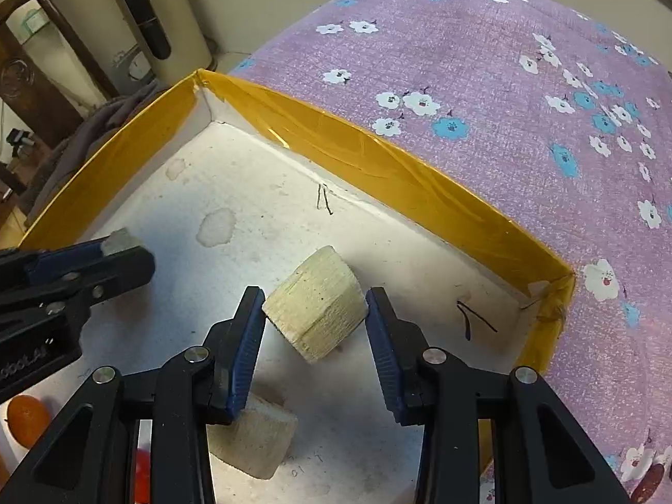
Input: Suppose you trimmed away the right half of the picture. Would most of the purple floral cloth seen at column 538, row 107 remain?
Output: no
Input: To set a cup down as far from the purple floral cloth seen at column 538, row 107 as possible, which side of the image should it go on, right or left?
Output: left
